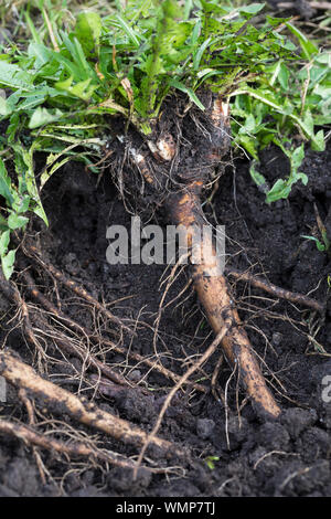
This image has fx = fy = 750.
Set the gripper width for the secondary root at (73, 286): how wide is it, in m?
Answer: 0.007 metres
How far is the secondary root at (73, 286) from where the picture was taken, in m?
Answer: 0.527 metres
